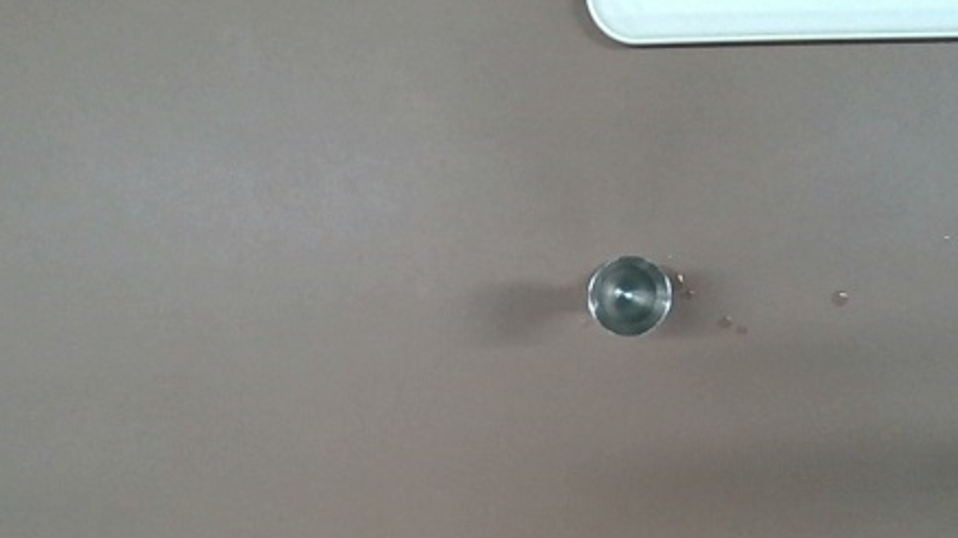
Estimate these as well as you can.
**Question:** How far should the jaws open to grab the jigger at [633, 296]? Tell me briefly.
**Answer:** The span of the jigger at [633, 296] from edge to edge is 2.4in.

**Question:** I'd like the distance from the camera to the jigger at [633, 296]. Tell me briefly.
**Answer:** From the viewpoint of this photo, the jigger at [633, 296] is 23.4in away.

